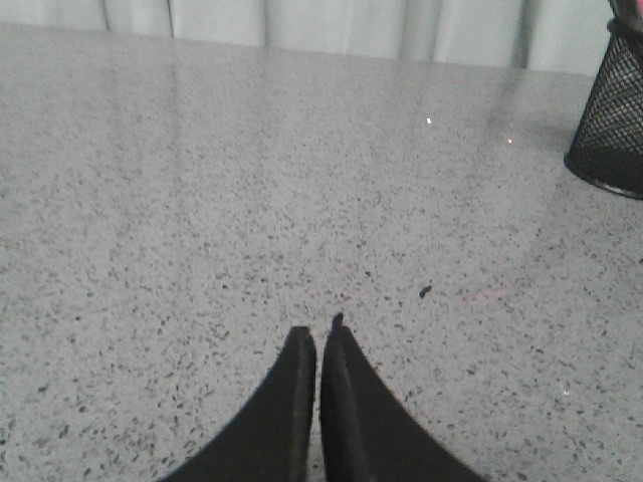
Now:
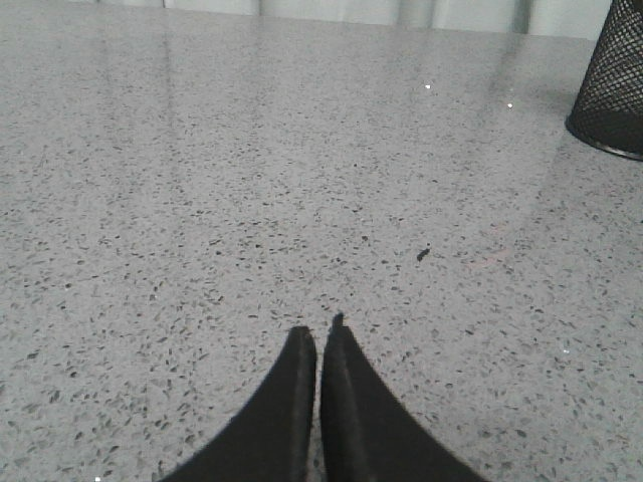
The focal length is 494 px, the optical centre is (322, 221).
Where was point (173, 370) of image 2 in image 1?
[179, 406]
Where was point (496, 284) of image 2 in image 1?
[497, 323]
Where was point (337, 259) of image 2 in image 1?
[340, 295]
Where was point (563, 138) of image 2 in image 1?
[562, 174]
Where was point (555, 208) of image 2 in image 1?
[554, 246]
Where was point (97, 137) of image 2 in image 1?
[107, 167]
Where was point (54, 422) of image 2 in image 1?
[64, 457]
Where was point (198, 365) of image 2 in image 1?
[204, 401]
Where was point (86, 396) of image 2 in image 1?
[95, 431]
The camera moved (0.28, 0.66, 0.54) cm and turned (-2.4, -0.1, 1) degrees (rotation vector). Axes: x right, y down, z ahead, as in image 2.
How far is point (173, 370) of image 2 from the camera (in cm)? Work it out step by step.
Match in image 1: (179, 406)
Lens distortion: small
With the camera's turn undone = (179, 406) rotated by (2.4, 0.1, -1) degrees = (185, 385)
Parallax in y = 385 - 370 = 15 px
Pixels from centre = 385 - 221 = 164 px
Depth = (focal length * move down - pixels from centre * move ahead) / parallax = (494 * 0.66 - 164 * 0.54) / 15 = (326.04 - 88.56) / 15 = 237.48 / 15 = 15.8 cm
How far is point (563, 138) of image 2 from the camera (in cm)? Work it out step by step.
Match in image 1: (562, 174)
Lens distortion: small
With the camera's turn undone = (562, 174) rotated by (2.4, 0.1, -1) degrees = (563, 149)
Parallax in y = 149 - 138 = 11 px
Pixels from centre = 149 - 221 = -72 px
Depth = (focal length * move down - pixels from centre * move ahead) / parallax = (494 * 0.66 - (-72) * 0.54) / 11 = (326.04 - (-38.88)) / 11 = 364.92 / 11 = 33.2 cm
